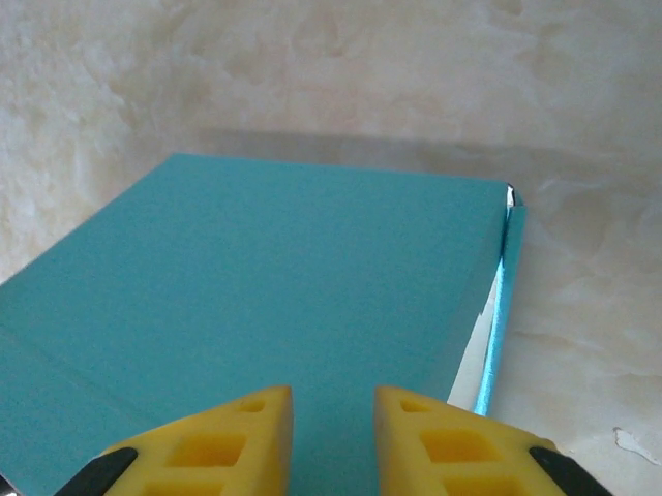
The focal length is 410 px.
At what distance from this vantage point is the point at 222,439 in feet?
0.232

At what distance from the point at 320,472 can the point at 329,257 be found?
2.87 inches

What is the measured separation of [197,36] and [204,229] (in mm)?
167

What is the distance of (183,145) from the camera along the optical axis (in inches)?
11.09

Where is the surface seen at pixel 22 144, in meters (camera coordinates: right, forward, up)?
(-0.309, 0.402, 0.108)

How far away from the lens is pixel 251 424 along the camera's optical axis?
72 mm

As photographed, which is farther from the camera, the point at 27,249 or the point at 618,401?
the point at 27,249

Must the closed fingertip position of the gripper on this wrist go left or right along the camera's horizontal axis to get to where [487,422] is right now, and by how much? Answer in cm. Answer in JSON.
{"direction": "right", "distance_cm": 2.7}

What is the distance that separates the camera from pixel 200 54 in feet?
0.884

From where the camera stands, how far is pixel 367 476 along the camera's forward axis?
95 millimetres

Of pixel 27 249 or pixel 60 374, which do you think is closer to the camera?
pixel 60 374

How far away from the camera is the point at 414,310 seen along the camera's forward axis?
0.126 m

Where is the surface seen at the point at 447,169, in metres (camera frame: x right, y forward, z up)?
(0.054, 0.190, 0.039)

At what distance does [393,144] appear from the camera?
0.203 m

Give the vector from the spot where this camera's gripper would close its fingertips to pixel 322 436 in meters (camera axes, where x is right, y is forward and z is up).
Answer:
(-0.003, 0.011, -0.012)

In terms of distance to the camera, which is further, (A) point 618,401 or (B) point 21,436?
(A) point 618,401

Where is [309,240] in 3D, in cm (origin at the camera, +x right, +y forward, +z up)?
(-0.8, 15.9, 0.5)

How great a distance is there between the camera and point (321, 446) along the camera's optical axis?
0.334ft

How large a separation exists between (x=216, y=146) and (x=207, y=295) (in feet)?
0.481

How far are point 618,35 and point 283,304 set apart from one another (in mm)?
162

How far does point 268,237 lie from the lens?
0.542 feet

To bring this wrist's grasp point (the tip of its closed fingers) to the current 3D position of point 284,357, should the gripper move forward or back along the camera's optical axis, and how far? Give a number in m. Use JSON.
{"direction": "forward", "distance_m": 0.030}

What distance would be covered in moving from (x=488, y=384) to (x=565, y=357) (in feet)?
0.110

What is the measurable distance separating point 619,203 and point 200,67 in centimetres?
25.2

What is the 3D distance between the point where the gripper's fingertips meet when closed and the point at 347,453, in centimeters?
1.6

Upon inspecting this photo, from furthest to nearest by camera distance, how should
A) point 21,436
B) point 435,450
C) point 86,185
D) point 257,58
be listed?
point 86,185, point 257,58, point 21,436, point 435,450

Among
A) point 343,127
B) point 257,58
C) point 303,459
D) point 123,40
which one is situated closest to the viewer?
point 303,459
